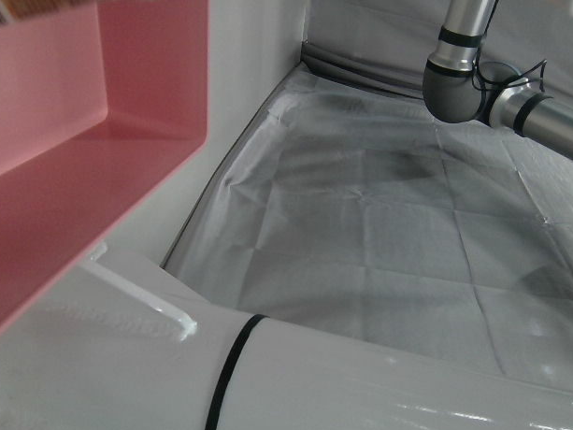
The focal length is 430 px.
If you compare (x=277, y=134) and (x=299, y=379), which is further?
(x=277, y=134)

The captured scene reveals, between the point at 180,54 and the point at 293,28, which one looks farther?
the point at 293,28

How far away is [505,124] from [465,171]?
117mm

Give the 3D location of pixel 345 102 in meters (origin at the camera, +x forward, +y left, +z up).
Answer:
(1.120, -0.153, 0.292)

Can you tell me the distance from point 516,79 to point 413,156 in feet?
0.788

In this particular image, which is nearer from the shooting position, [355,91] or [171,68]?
[171,68]

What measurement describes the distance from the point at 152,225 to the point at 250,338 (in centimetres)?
36.0

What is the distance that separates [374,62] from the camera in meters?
1.305

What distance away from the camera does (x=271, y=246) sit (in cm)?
65.3

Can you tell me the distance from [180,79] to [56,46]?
9.6 centimetres

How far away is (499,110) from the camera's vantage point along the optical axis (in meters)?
0.853

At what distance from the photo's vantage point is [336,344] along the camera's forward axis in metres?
0.264

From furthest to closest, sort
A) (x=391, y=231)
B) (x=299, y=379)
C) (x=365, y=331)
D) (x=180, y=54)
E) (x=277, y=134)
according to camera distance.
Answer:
1. (x=277, y=134)
2. (x=391, y=231)
3. (x=365, y=331)
4. (x=180, y=54)
5. (x=299, y=379)

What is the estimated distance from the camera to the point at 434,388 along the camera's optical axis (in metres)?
0.245

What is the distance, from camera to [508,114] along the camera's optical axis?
842 millimetres

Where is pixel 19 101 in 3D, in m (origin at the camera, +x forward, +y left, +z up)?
(0.312, 0.194, 0.082)

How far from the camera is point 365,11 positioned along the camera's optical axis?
126.2 cm

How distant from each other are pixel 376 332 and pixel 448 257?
21.2 centimetres

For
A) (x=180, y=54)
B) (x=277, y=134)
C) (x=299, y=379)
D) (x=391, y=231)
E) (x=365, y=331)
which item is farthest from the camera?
(x=277, y=134)

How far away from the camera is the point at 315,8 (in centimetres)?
128.6

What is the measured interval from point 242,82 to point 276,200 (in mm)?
265

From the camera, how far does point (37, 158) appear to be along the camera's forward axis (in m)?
0.340

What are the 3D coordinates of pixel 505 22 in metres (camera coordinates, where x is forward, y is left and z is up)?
(1.191, -0.605, 0.532)
